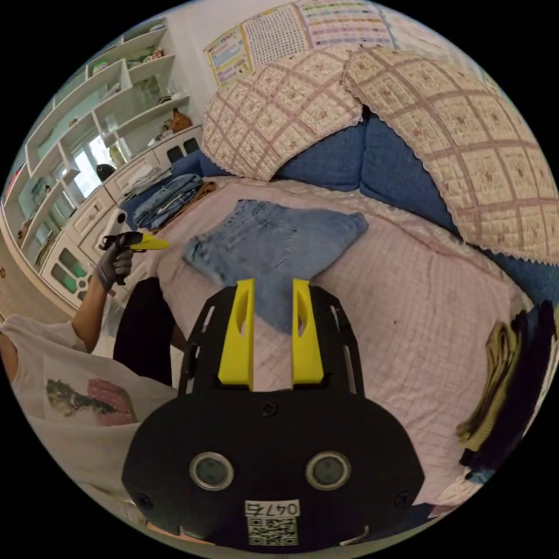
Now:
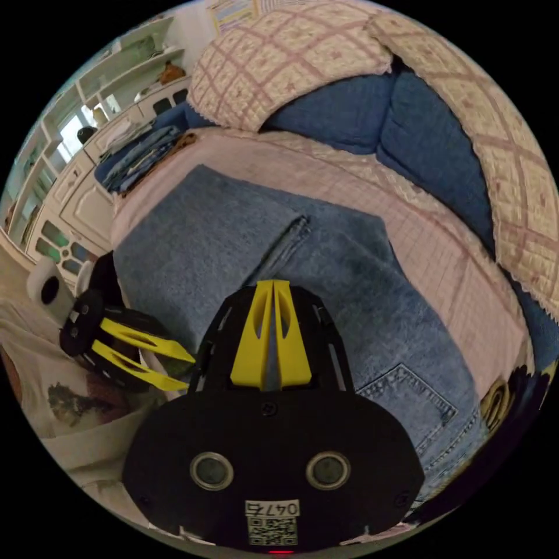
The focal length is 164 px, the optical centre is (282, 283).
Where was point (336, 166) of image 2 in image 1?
[333, 203]
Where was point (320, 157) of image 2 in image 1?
[320, 197]
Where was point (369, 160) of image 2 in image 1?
[355, 194]
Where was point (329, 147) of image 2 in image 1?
[326, 189]
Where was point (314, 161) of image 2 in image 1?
[317, 201]
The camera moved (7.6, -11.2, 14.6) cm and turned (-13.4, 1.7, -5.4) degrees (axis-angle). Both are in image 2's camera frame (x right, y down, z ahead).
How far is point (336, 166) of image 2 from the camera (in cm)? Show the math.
Match in image 1: (333, 203)
Lens distortion: too large to triangulate
Depth by eye: about 39.5 cm
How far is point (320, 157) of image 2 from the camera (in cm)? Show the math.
Match in image 1: (320, 197)
Lens distortion: too large to triangulate
Depth by eye: about 42.6 cm
